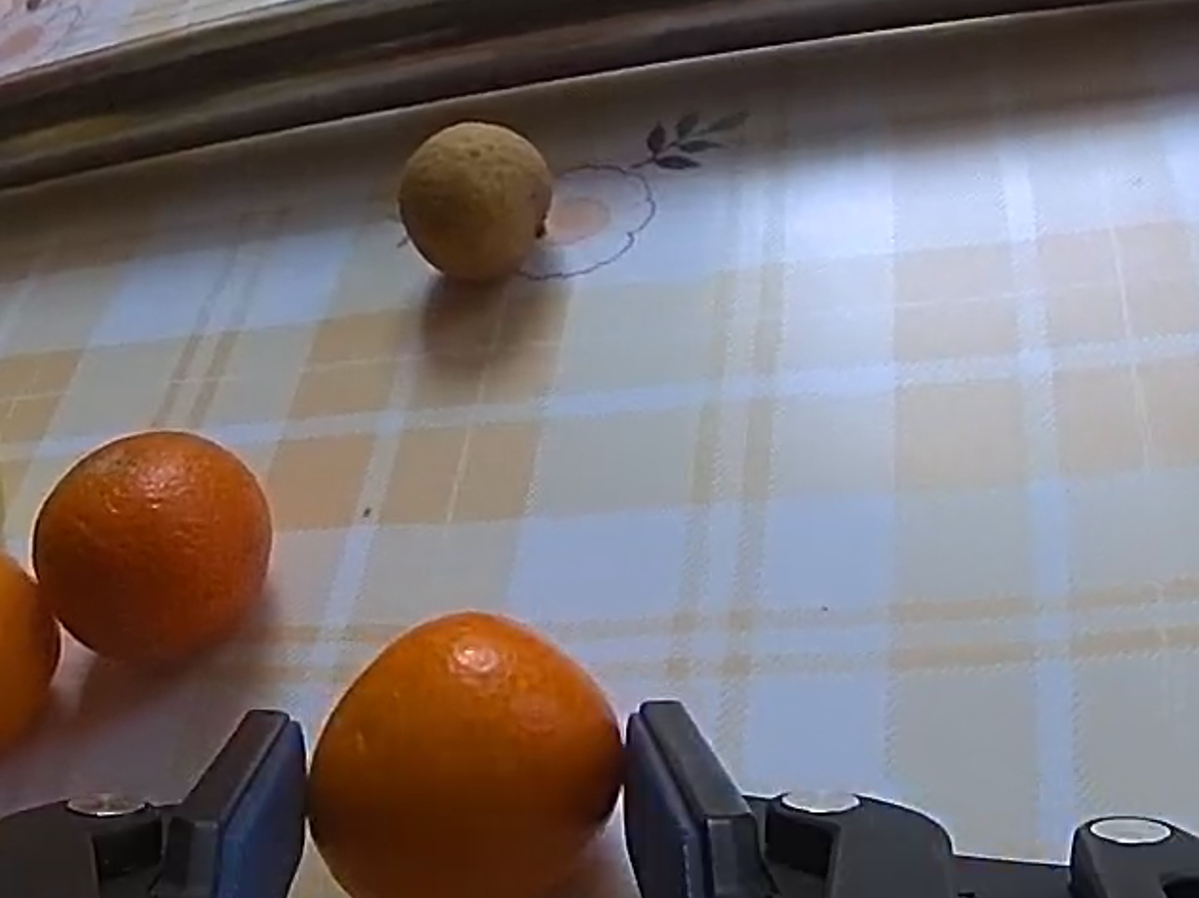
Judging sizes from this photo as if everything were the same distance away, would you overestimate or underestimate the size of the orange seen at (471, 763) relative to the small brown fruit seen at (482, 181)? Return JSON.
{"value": "overestimate"}
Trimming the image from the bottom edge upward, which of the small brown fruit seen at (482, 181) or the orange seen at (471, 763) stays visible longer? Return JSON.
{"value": "the small brown fruit"}
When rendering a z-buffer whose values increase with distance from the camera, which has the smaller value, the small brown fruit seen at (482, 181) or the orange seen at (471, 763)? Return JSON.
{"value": "the orange"}
